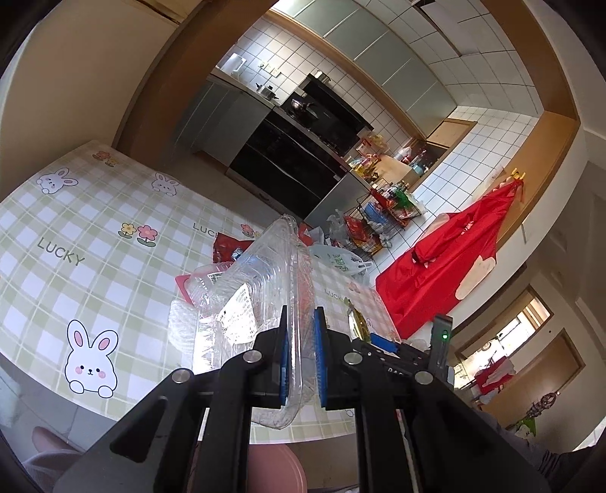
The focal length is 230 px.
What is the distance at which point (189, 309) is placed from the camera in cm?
26.3

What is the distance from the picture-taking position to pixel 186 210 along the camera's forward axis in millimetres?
502

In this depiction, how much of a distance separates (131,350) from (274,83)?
2682mm

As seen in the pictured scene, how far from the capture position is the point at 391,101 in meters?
1.915

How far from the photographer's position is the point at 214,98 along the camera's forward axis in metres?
1.223

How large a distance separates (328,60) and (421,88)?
1.054 m

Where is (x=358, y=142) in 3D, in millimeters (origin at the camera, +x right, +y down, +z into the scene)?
(634, -1228, 2350)

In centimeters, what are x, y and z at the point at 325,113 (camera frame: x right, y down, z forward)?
(25.5, -145.8, 215.1)

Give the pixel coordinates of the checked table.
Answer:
(76, 228)

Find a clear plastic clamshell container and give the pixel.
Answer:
[265,273]

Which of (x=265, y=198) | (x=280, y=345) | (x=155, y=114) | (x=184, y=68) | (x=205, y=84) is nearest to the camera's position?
(x=280, y=345)

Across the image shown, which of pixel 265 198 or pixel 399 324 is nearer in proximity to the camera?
pixel 399 324

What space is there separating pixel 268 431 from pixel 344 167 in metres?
2.141

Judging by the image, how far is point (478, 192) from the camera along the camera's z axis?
117.1 centimetres

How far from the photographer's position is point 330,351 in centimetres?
8.4

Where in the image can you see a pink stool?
(273, 470)

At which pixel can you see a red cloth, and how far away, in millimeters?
[447, 258], 929 millimeters

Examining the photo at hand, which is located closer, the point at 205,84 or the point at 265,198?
the point at 205,84

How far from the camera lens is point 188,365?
0.264m

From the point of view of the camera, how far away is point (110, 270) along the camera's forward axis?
26.4cm

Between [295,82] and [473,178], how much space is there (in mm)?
2003
